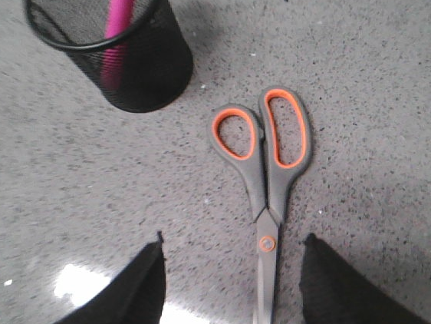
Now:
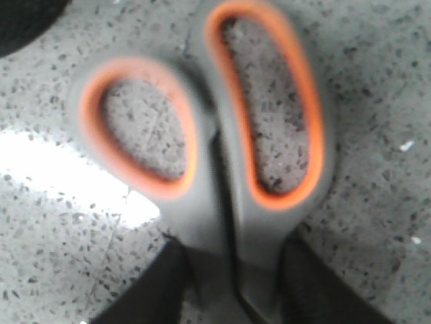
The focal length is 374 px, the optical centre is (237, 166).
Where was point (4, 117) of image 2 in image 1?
[160, 128]
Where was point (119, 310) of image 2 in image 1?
on the gripper
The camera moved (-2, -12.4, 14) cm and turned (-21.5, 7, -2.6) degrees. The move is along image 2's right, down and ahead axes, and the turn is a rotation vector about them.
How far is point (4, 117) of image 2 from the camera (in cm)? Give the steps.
Same point in image 1: (160, 128)
Lens distortion: small
Corrected for the turn = (160, 128) rotated by (21.5, -7, 2.6) degrees = (103, -37)
Disparity in y = -37 - 117 = -154 px
Pixels from centre = -37 - 166 = -203 px
Depth = (focal length · move down - pixels from centre · move ahead) / disparity = (374 · (-12.4) - (-203) · 14) / (-154) = (-4637.6 - (-2842)) / (-154) = -1795.6 / (-154) = 11.7 cm
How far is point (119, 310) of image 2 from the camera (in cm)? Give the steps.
Same point in image 1: it moves with the camera, so can't triangulate
Depth by eye ≈ 7.7 cm
